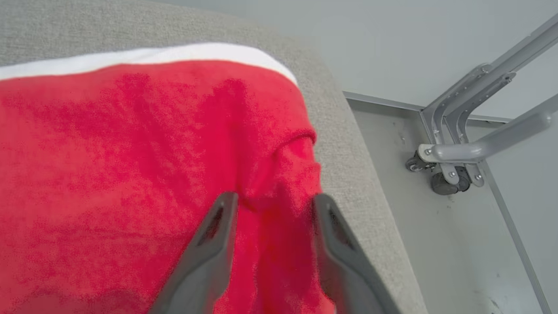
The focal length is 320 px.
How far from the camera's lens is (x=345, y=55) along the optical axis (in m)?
0.638

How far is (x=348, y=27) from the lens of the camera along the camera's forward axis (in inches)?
22.88

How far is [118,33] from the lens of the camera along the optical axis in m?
0.198

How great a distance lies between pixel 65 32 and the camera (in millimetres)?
181

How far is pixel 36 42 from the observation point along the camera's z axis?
0.560 feet

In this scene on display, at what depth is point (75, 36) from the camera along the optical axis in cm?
18.3
